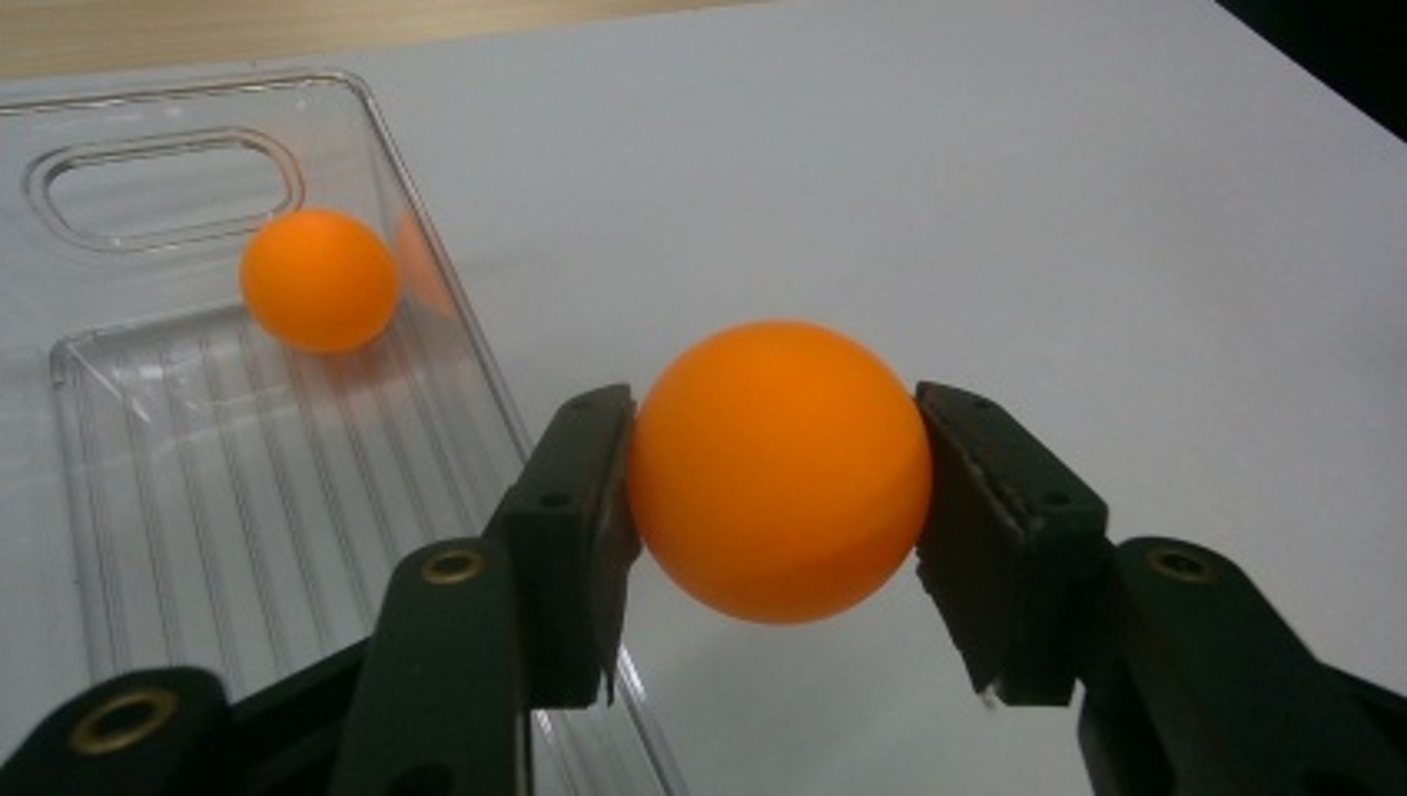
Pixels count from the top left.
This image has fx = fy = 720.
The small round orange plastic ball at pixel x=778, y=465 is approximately 36 millimeters in width.
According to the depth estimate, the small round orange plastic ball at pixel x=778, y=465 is 79 millimeters from the camera.
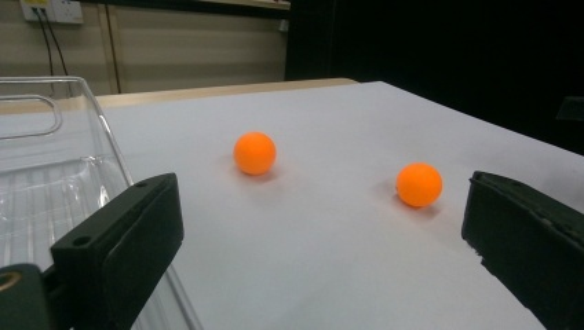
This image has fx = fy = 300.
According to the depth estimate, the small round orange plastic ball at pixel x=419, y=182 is 257 millimeters from the camera.
